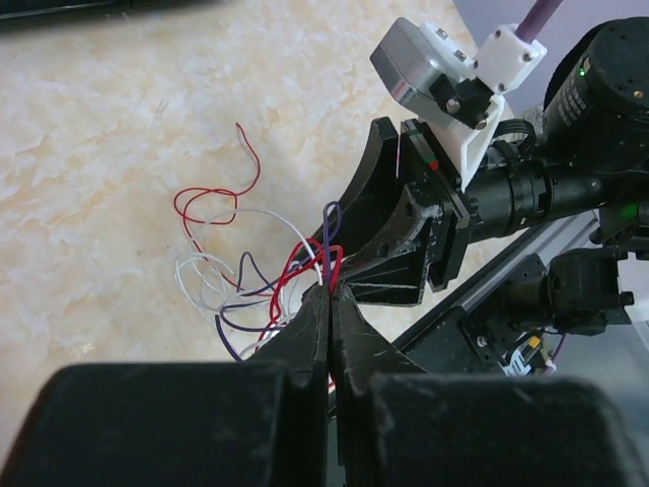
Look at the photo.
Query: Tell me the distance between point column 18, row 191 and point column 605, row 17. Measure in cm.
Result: Between point column 18, row 191 and point column 605, row 17, the distance is 75.1 centimeters.
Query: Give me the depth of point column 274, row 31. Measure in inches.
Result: The depth of point column 274, row 31 is 18.0 inches.
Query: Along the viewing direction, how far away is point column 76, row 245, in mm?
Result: Point column 76, row 245 sits 309 millimeters from the camera.
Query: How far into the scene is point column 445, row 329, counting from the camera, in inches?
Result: Along the camera's viewing axis, point column 445, row 329 is 18.5 inches out.
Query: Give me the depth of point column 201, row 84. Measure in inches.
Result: Point column 201, row 84 sits 15.6 inches from the camera.
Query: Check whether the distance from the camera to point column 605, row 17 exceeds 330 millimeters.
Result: yes
